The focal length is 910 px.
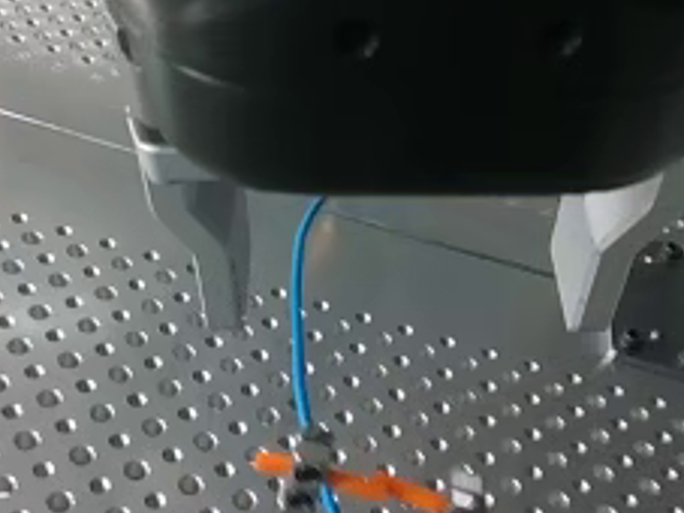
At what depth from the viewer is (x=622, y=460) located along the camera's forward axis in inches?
15.38

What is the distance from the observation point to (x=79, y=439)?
1.089ft

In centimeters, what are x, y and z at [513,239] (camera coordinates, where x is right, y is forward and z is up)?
(9.1, 48.5, 0.9)

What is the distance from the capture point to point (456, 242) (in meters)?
0.47

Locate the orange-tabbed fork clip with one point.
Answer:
(354, 487)

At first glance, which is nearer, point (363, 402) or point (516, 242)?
point (363, 402)

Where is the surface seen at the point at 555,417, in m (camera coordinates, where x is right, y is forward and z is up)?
(0.093, 0.397, -0.070)

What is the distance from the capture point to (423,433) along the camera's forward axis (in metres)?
0.37

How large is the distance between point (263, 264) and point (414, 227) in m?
0.09

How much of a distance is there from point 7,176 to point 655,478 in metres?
0.32

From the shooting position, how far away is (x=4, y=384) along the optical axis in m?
0.34

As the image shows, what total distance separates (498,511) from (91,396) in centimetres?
16.2

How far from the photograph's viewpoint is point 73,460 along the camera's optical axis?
12.94 inches

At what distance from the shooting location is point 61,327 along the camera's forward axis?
368mm

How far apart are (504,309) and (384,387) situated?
8.8 centimetres

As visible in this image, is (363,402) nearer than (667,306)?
Yes

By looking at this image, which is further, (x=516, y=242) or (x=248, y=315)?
(x=516, y=242)

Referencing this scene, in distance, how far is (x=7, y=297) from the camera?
0.37 meters
